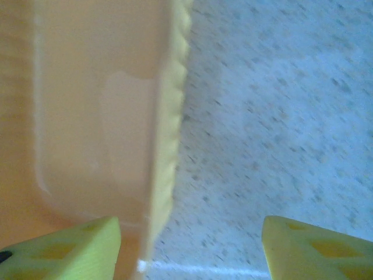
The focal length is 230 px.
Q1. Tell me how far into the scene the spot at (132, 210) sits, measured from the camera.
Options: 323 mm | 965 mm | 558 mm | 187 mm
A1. 187 mm

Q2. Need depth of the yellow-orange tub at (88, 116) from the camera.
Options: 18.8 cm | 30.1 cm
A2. 18.8 cm

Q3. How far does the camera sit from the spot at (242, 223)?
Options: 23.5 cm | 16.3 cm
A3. 16.3 cm

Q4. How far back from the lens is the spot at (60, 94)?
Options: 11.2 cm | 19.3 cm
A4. 19.3 cm

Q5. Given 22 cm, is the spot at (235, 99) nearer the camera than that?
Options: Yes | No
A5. Yes

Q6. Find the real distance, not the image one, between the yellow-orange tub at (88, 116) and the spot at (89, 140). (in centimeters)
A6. 1.9 cm.

